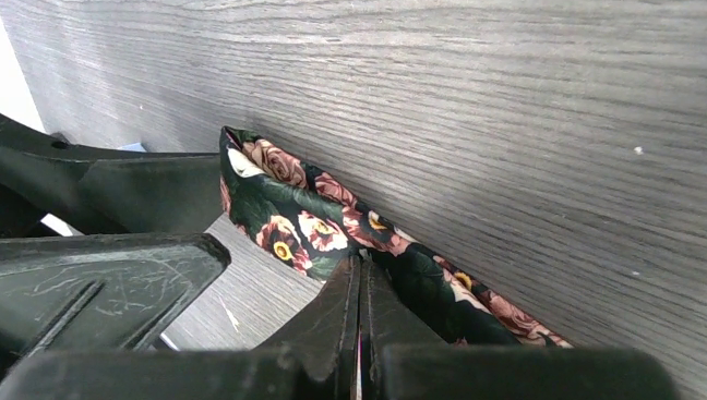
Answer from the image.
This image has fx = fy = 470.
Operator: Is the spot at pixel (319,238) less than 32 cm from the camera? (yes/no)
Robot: yes
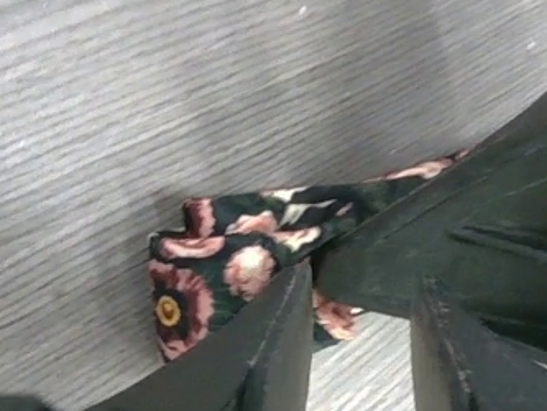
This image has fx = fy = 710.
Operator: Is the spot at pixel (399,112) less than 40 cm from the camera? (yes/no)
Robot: yes
